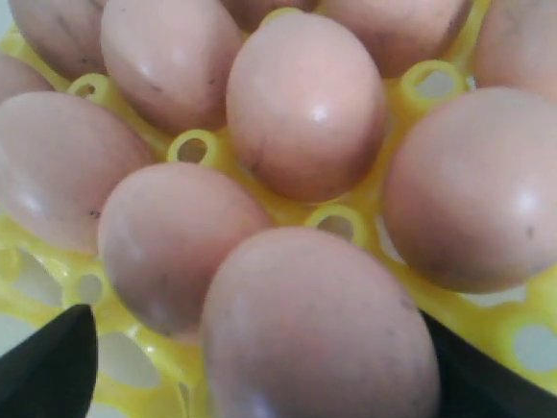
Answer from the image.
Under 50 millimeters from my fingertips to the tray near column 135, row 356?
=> Yes
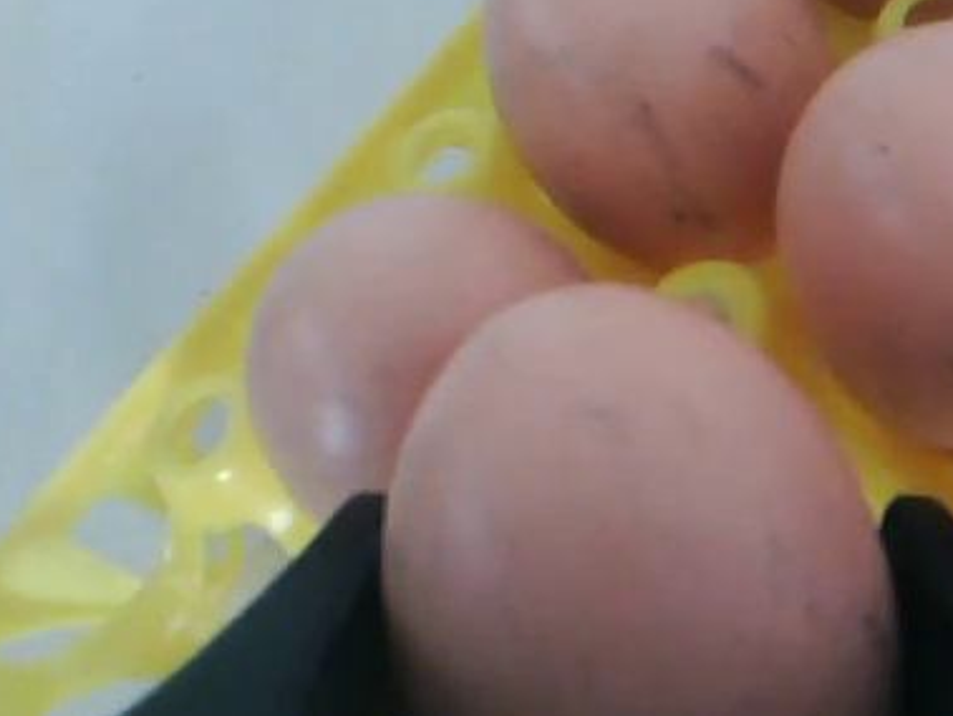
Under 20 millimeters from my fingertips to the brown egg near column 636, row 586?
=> No
